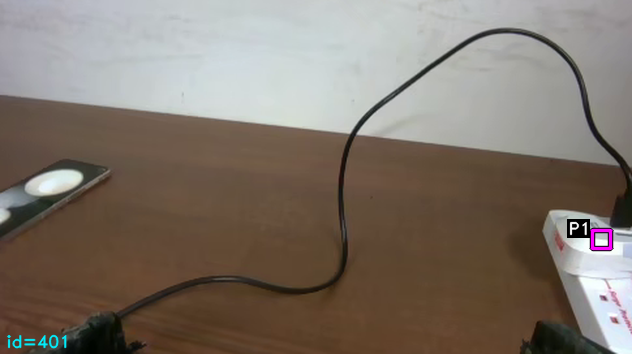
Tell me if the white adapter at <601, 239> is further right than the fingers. Yes.
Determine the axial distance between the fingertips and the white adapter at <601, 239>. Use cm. 20.8 centimeters.
